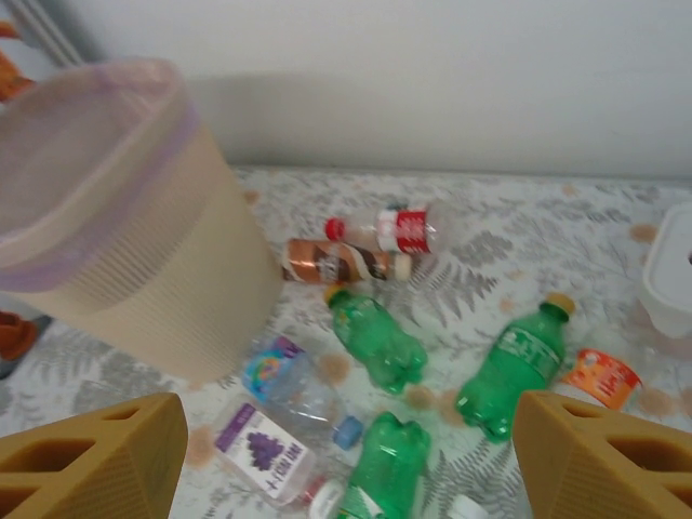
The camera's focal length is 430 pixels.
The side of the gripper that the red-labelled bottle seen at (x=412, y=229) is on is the right.
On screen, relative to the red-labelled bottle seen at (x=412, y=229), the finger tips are lower.
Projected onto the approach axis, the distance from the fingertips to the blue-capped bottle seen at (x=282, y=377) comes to 284 mm.
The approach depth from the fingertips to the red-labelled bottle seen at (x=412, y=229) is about 404 mm.
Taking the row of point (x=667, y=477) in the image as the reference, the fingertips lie above it.
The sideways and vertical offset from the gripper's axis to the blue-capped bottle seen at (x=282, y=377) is 70 mm left and 244 mm down.
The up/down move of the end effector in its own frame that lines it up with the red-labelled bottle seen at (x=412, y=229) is 122 mm down.
